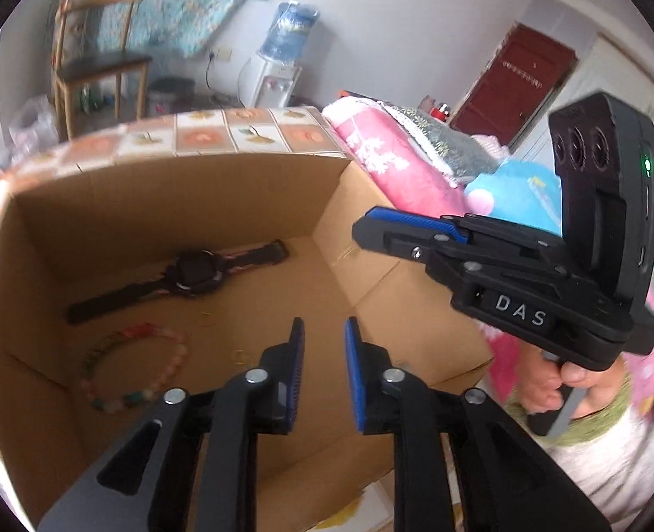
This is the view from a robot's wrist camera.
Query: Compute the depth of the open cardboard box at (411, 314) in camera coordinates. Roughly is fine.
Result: Approximately 8in.
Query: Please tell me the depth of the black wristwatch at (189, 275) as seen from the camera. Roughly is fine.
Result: Approximately 8in.
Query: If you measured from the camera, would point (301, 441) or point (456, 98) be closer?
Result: Point (301, 441).
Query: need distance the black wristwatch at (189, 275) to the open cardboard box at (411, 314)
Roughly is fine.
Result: Approximately 8in.
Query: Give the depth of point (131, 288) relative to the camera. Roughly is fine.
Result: Approximately 7in.
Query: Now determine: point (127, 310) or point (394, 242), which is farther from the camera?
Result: Point (127, 310).
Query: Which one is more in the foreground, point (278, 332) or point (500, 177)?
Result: Point (278, 332).
